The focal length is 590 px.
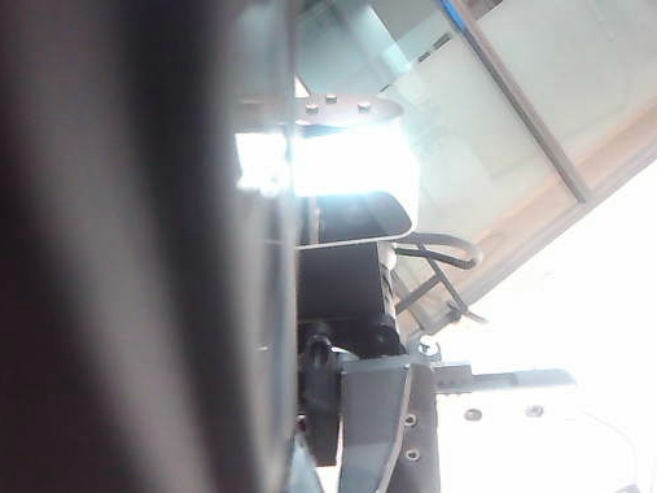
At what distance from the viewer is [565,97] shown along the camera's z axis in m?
2.928

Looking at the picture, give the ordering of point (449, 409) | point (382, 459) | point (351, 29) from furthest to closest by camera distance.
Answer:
point (351, 29) → point (449, 409) → point (382, 459)

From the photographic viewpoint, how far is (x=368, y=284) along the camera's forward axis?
0.222 meters

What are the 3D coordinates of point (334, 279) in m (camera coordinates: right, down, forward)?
(0.002, 0.012, 0.222)

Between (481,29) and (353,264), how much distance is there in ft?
9.710

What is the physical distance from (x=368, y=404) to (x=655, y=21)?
11.009ft

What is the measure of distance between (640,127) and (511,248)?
862mm

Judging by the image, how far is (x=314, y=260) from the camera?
0.226 meters

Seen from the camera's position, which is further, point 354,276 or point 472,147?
point 472,147

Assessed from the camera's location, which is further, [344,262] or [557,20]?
[557,20]

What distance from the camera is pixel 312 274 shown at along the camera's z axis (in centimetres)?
22.4

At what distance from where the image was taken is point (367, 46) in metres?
2.894

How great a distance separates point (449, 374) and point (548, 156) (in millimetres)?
2981

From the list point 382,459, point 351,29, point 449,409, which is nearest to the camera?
point 382,459

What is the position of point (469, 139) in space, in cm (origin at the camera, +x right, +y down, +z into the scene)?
(70.4, -53.4, 294.5)

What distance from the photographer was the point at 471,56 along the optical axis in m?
2.901

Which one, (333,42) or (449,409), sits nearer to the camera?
(449,409)

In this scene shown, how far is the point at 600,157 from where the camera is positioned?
9.691ft

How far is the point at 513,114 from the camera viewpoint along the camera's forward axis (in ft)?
9.633

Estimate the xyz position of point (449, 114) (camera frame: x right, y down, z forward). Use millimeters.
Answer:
(599, -655, 2929)

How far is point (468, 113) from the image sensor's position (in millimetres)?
2930

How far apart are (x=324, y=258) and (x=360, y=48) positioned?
2.848 metres

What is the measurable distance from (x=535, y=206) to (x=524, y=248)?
24.2 centimetres
